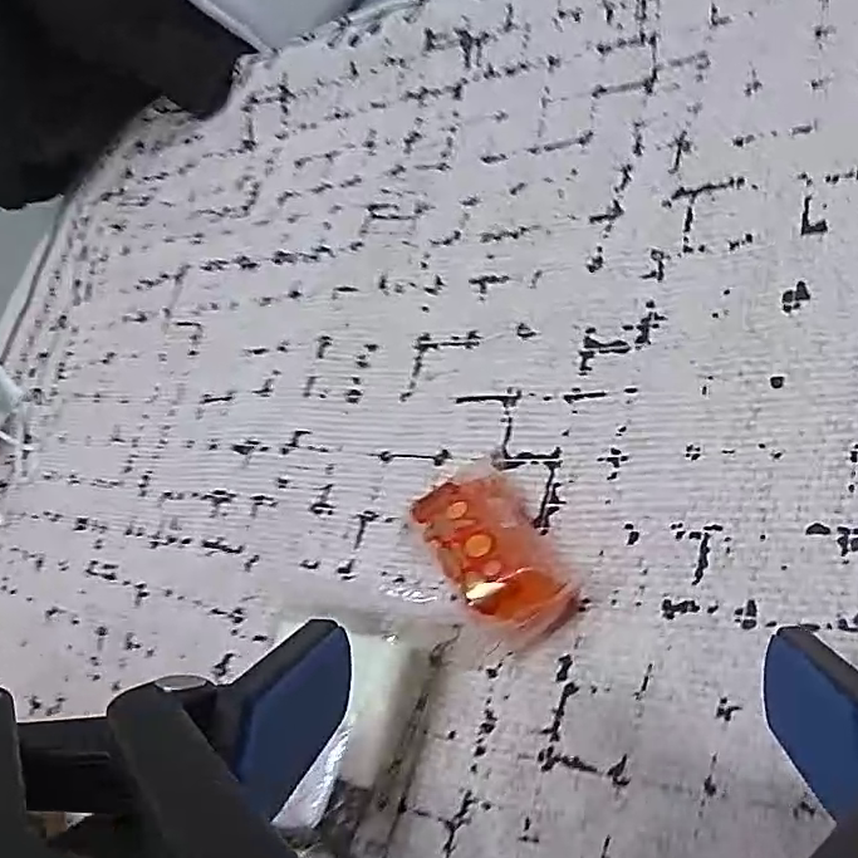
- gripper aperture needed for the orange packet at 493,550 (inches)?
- approximately 1.0 in
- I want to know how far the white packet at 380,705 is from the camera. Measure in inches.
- approximately 8.6 in
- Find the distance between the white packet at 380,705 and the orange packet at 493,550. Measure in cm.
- approximately 4.8 cm
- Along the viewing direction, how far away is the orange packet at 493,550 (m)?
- approximately 0.222 m
